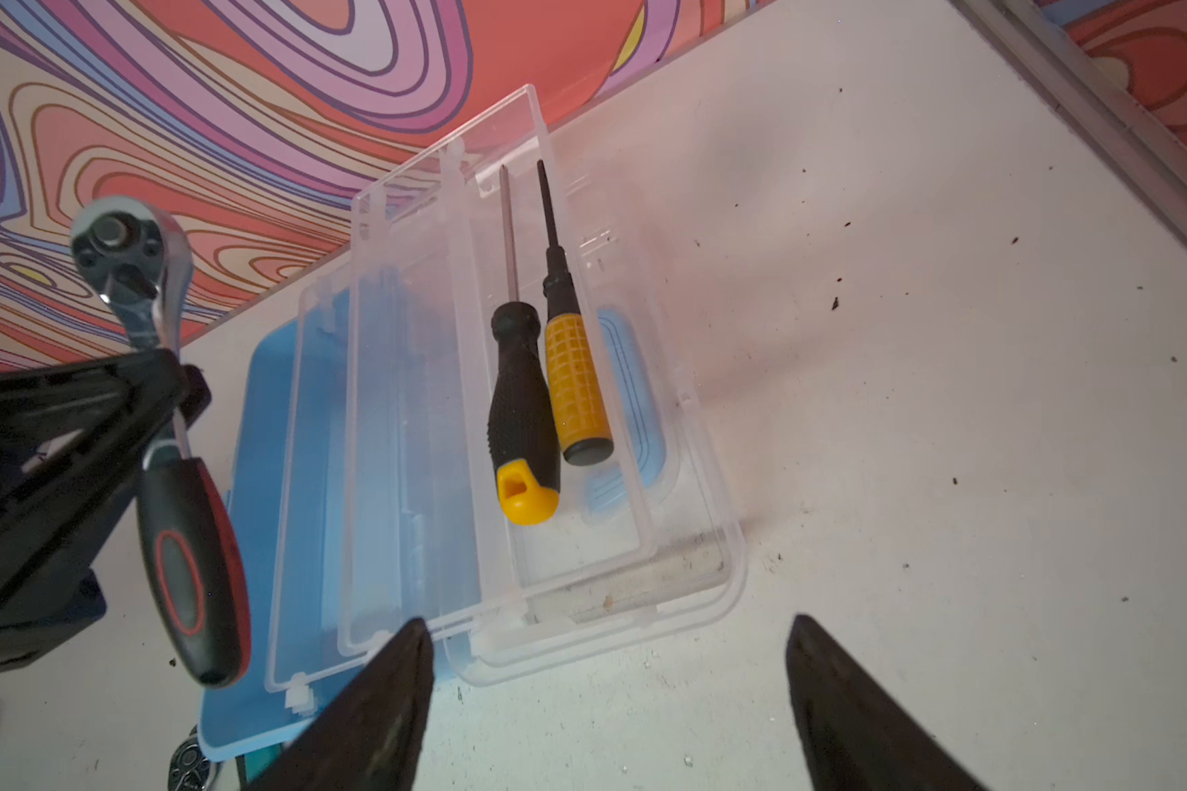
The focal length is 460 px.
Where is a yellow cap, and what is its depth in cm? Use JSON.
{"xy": [529, 503], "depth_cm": 15.8}
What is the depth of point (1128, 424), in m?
0.200
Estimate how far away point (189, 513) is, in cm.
13.9
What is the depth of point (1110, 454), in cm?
19.9
